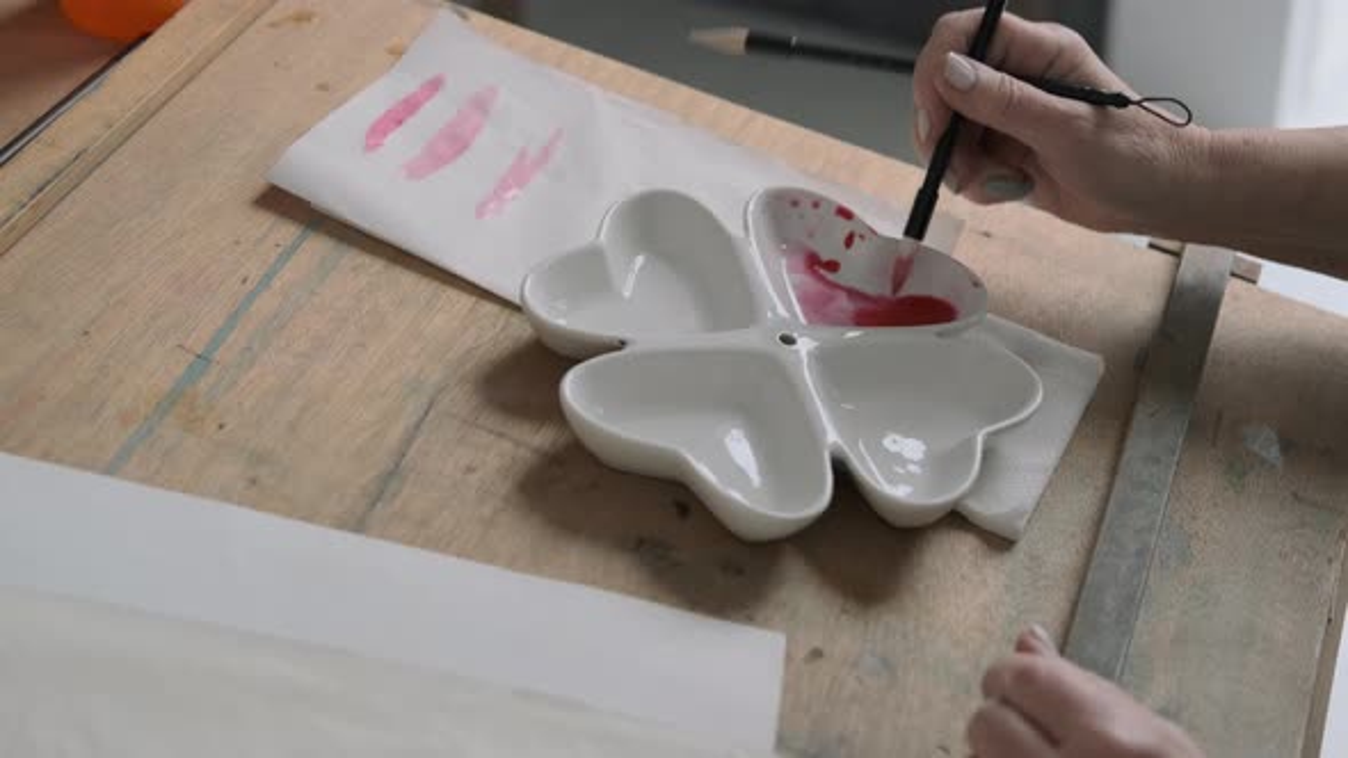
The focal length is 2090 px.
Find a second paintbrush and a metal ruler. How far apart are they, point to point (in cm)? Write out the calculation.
Second paintbrush: pixel (908, 65), depth: about 80.7 cm
Metal ruler: pixel (1148, 466), depth: about 73.2 cm
Offset in the image plane: about 17.0 cm
Depth offset = 80.7 - 73.2 = 7.5 cm
Distance = sqrt(offset in the image plane^2 + depth offset^2) = sqrt(17.0^2 + 7.5^2) = 18.6 cm
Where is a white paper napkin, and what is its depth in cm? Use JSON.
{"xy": [581, 192], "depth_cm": 80.8}
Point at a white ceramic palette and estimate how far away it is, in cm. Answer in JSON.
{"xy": [777, 359], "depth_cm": 72.7}
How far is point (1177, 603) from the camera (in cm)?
70.0
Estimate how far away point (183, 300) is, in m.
0.740
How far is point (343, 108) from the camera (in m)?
0.812
